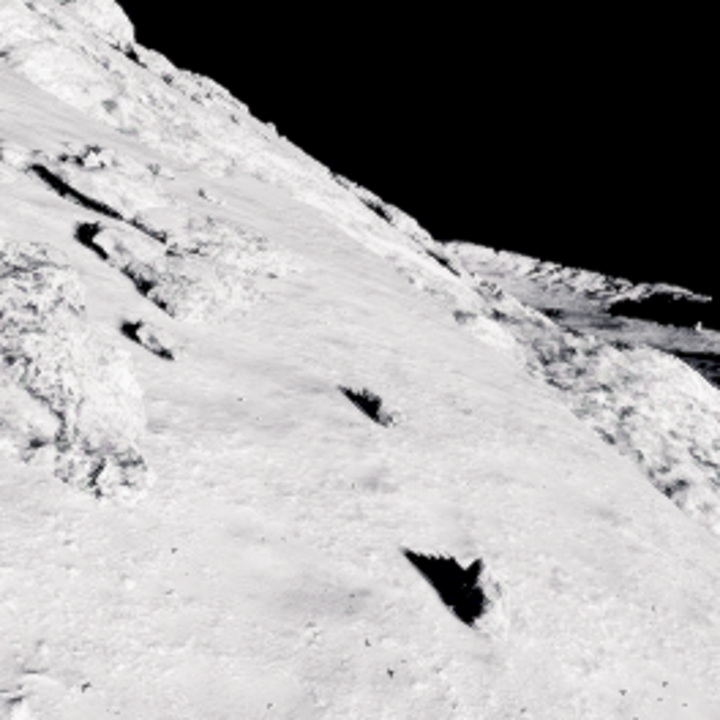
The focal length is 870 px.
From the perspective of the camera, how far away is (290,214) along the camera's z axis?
1982 cm

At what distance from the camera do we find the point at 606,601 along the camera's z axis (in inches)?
361

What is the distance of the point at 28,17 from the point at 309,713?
723 inches

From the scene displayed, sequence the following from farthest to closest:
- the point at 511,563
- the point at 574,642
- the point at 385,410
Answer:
the point at 385,410, the point at 511,563, the point at 574,642

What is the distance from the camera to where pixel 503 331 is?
760 inches

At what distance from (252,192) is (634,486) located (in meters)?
10.6

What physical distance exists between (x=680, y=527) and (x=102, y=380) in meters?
9.59

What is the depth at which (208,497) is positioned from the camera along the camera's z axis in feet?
24.3

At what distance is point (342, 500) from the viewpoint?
8.45 m

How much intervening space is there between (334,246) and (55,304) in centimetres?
1168

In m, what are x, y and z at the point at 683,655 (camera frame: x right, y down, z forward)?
(3.40, 3.07, 8.84)

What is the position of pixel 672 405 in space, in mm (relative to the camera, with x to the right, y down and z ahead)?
(7059, 1004, 18818)

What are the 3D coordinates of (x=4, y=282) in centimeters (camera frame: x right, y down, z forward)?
(-282, -65, 756)

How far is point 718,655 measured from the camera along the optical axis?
30.3 feet

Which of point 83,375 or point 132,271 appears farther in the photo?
point 132,271

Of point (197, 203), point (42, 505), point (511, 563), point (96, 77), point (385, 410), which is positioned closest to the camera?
point (42, 505)

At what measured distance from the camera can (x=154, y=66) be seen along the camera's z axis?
97.1 feet

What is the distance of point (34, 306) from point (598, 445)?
1074cm

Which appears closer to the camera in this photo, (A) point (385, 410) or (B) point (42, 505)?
(B) point (42, 505)

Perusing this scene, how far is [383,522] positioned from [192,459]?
1.89m

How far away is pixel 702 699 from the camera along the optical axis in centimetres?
817

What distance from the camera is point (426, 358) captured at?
14625 millimetres

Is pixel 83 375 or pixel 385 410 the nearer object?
pixel 83 375
